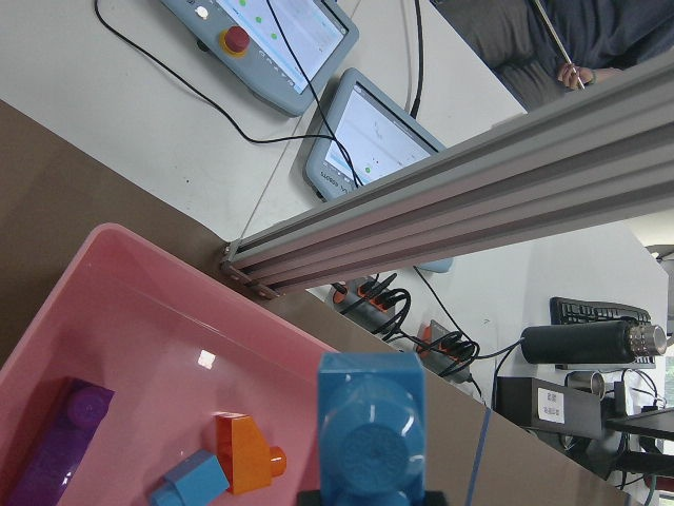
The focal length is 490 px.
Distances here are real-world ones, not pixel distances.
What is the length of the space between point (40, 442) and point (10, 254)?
0.143 meters

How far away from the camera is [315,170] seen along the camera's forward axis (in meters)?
0.667

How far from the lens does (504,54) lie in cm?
152.8

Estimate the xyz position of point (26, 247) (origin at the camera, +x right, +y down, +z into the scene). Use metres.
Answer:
(-0.244, -0.007, 0.383)

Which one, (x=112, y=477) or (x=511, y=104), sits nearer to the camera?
(x=112, y=477)

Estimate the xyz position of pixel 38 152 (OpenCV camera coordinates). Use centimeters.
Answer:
(-24.5, -8.5, 40.0)

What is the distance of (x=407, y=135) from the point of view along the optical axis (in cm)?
79.5

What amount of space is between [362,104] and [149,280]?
0.471 m

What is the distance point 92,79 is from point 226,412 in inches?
15.39

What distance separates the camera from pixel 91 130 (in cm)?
53.1

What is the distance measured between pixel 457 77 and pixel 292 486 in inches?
31.41

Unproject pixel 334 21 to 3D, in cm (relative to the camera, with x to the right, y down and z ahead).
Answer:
(-0.5, -35.4, 74.0)

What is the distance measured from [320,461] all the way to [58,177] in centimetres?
36.5

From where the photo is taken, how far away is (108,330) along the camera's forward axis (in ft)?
1.331

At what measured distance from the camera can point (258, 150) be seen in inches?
25.85

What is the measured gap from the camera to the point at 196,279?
0.363 meters

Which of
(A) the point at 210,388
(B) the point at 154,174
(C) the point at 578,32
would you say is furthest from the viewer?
(C) the point at 578,32

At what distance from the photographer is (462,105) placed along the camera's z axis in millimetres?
952

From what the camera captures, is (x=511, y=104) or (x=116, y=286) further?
(x=511, y=104)

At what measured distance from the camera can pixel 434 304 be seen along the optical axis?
0.809 meters

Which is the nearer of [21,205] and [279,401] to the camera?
[21,205]

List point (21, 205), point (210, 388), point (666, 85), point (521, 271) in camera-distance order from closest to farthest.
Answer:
point (666, 85)
point (21, 205)
point (210, 388)
point (521, 271)

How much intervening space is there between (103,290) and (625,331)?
774 mm
